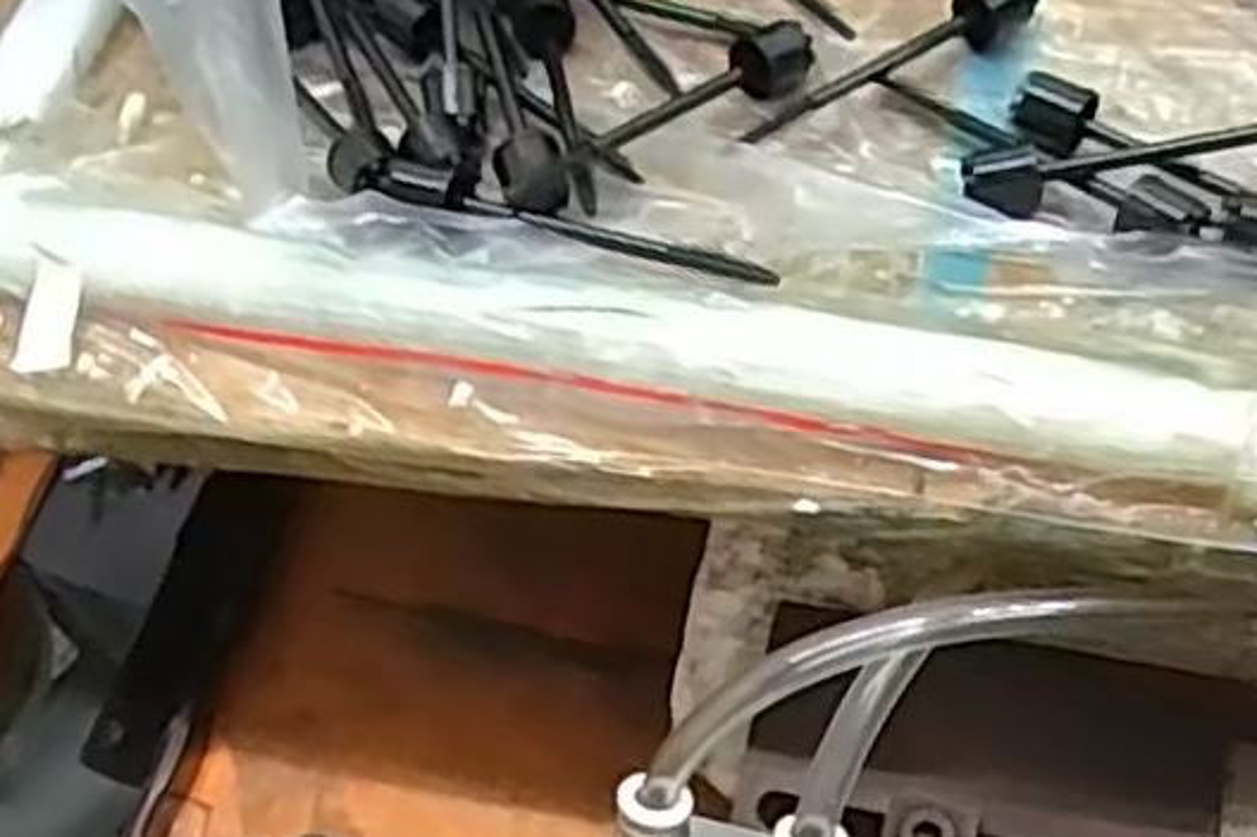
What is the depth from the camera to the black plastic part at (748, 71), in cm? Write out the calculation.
Edge pixels: (589, 141), (811, 67)
Actual size parallel to the image plane ≈ 5.4 cm
Apparent size = √((811 - 589)² + (141 - 67)²) = 234 px
Focal length ≈ 1480 px
Distance = focal length × actual size / apparent size = 1480 × 5.4 / 234 = 34.2 cm
